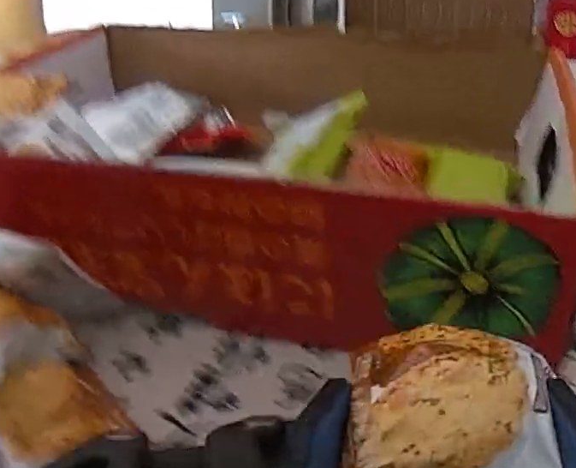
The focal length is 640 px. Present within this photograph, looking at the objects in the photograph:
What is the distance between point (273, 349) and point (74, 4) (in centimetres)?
319.7

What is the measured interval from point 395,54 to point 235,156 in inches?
4.73

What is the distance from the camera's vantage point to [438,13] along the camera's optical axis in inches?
44.76

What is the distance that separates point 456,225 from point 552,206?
82 mm

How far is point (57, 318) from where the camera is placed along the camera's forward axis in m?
0.223

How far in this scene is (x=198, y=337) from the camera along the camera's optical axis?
0.247 metres

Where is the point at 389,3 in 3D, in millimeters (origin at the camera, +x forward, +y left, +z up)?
(1137, -177, 433)

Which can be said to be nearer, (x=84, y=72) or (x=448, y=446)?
(x=448, y=446)

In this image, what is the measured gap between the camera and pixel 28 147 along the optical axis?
303 millimetres

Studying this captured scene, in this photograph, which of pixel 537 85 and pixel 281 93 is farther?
pixel 281 93

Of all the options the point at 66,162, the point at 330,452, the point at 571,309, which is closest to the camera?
the point at 330,452

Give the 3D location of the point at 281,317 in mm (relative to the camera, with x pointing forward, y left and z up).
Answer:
(234, 3, -30)

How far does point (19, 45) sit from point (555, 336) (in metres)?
0.684

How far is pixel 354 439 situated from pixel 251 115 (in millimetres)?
351

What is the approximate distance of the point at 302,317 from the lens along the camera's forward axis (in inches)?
9.09

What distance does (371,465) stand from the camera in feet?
0.378

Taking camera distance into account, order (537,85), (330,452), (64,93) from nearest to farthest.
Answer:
(330,452) → (64,93) → (537,85)

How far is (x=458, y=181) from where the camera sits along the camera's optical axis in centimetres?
29.4

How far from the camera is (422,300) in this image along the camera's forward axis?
210 mm

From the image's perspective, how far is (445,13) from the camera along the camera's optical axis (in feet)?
3.726

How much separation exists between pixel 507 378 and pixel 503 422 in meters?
0.010

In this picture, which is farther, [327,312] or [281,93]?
[281,93]

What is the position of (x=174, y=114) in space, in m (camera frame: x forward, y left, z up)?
(0.361, 0.068, 0.068)
